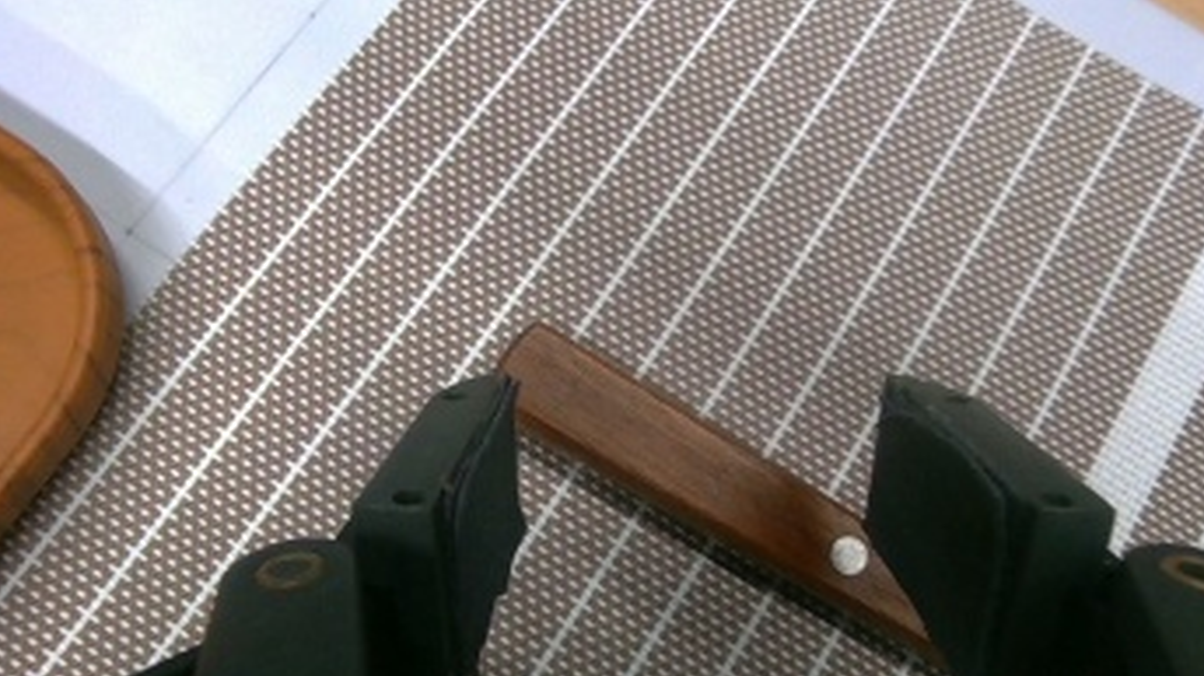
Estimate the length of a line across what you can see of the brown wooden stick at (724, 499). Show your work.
Actual size ≈ 1.4 cm
Edges: (706, 531), (751, 452)
Apparent size = √((751 − 706)² + (531 − 452)²) = 91 px
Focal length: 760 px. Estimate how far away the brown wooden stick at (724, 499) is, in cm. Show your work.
Depth = focal length × actual size / apparent size = 760 × 1.4 / 91 = 11.7 cm
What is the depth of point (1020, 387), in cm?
13.5
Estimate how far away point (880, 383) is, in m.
0.133
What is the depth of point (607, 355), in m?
0.131
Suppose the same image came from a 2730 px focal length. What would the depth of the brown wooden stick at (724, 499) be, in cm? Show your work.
Depth = focal length × actual size / apparent size = 2730 × 1.4 / 91 = 42.0 cm
